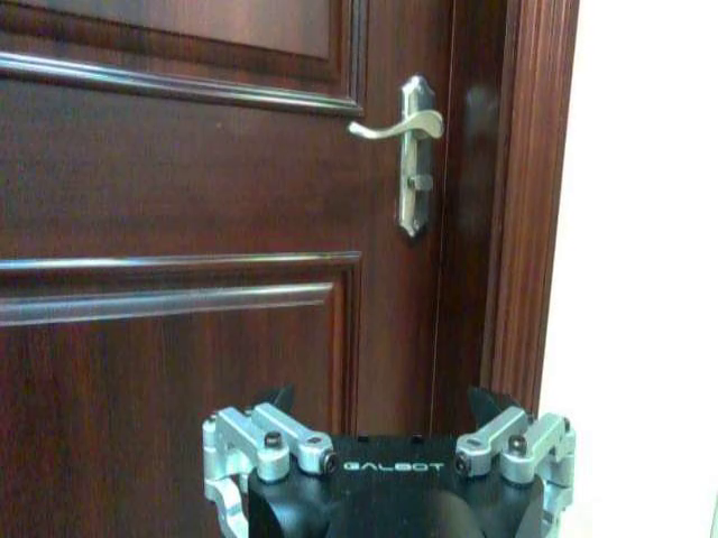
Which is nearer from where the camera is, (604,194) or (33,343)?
(33,343)

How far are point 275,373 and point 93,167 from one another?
0.258 metres

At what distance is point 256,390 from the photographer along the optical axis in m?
0.460

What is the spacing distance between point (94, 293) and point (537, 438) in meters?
0.426

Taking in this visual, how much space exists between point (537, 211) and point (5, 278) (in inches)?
21.80

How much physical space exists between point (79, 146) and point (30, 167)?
43 mm

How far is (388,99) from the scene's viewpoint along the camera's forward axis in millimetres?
468

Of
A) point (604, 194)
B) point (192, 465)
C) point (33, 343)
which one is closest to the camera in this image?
point (33, 343)

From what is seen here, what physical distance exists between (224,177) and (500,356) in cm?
35.9

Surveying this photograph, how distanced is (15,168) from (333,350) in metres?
0.358

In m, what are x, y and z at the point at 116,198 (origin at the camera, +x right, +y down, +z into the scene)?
(-0.259, -0.058, 0.375)

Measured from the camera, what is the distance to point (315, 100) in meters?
0.434

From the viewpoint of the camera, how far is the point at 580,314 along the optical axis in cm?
50.7

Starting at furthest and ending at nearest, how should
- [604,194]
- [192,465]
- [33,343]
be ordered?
[604,194] > [192,465] > [33,343]

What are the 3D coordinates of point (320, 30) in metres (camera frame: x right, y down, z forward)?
(-0.054, -0.214, 0.427)

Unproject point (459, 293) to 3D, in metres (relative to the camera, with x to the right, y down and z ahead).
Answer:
(0.124, 0.019, 0.488)

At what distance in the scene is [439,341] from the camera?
1.734 feet

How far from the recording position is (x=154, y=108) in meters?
0.375

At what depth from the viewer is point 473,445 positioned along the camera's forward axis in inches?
5.62

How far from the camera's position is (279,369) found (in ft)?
1.533

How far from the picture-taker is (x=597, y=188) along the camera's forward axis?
48.5cm

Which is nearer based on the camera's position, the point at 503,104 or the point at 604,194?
the point at 503,104

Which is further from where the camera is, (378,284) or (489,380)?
(378,284)
